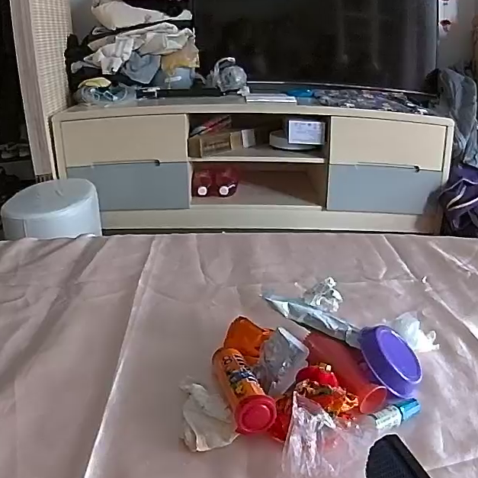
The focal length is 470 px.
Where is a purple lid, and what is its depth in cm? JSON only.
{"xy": [392, 360], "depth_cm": 35.7}
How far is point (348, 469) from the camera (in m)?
0.311
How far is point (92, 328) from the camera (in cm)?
48.3
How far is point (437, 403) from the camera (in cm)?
35.8
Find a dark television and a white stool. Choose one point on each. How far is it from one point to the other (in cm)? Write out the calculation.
Dark television: pixel (299, 13), depth ≈ 159.0 cm
White stool: pixel (53, 209), depth ≈ 131.8 cm
Difference in the image plane ≈ 124.3 cm
Depth difference = 159.0 - 131.8 = 27.2 cm
Total distance = √(difference in the image plane² + depth difference²) = √(124.3² + 27.2²) = 127.2 cm
